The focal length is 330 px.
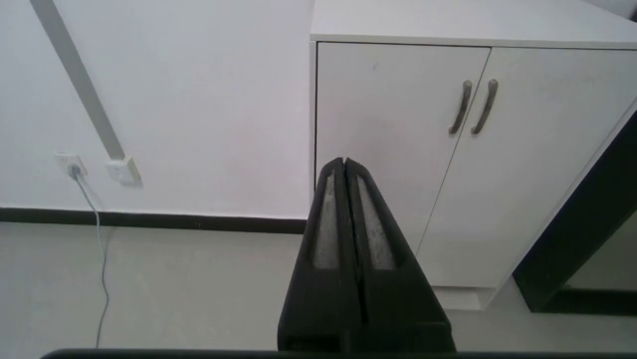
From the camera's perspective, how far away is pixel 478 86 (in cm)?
44.4

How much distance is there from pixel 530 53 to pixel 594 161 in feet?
0.80

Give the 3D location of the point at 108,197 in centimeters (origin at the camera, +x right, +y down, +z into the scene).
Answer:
(-61.5, 3.9, 96.4)

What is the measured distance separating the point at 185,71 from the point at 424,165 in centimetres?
52.7

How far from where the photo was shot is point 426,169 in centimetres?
54.4

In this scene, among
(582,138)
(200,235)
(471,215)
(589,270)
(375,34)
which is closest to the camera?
(375,34)

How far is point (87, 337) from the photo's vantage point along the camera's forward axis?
0.81 m

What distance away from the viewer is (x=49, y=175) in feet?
2.99

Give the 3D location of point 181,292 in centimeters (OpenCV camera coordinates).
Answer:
(-37.2, 29.6, 89.7)

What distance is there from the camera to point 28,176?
0.92m

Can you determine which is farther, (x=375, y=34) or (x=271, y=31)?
(x=271, y=31)

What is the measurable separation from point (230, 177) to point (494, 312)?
0.81 meters

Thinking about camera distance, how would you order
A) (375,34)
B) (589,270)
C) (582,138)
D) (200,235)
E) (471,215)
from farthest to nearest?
(200,235) → (589,270) → (471,215) → (582,138) → (375,34)

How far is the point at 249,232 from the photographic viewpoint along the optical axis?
103.4cm

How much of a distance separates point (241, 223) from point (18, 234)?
70.0cm

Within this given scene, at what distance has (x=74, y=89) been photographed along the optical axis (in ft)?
2.40

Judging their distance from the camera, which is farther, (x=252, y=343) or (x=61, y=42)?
(x=252, y=343)

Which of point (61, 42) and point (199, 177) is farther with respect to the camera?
point (199, 177)

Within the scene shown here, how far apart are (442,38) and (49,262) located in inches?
45.95

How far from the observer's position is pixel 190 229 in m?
1.03

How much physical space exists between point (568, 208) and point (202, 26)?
0.88 meters

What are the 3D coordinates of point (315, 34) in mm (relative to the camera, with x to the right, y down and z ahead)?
(-2, -180, 393)

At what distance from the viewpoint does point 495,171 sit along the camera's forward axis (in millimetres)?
543
